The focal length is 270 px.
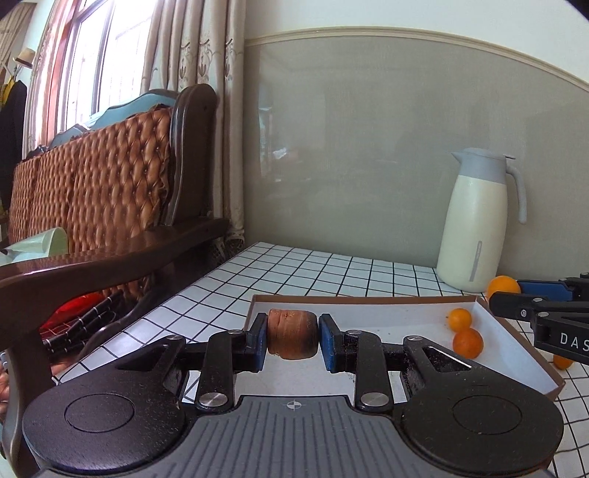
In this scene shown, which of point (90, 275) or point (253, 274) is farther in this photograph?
point (253, 274)

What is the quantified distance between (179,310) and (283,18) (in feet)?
2.471

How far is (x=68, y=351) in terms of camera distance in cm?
37.7

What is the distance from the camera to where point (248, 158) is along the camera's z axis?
0.683 meters

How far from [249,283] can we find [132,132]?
501mm

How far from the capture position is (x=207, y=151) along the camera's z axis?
62.2 centimetres

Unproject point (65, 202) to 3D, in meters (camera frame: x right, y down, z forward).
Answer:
(-0.794, -0.180, 0.701)

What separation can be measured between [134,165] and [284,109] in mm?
393

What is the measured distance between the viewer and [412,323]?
0.354 m

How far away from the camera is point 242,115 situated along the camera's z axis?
0.628 m

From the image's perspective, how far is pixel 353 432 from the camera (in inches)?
1.95

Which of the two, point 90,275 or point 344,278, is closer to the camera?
point 90,275

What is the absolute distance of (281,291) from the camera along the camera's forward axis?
1.499 feet

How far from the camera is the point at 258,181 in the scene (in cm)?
69.5

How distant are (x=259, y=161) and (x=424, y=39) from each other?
0.531m

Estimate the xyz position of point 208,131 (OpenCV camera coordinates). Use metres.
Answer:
(-0.210, -0.301, 0.606)

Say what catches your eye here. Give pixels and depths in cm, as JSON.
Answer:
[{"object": "orange", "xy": [503, 286], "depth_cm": 17.0}, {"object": "wooden sofa", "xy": [110, 184], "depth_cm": 59.4}, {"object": "checkered table", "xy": [295, 272], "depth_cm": 53.1}, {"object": "shallow white-lined box", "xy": [368, 305], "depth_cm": 34.7}, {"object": "cream thermos jug", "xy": [479, 221], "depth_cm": 41.8}]

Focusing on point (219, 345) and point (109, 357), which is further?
point (109, 357)
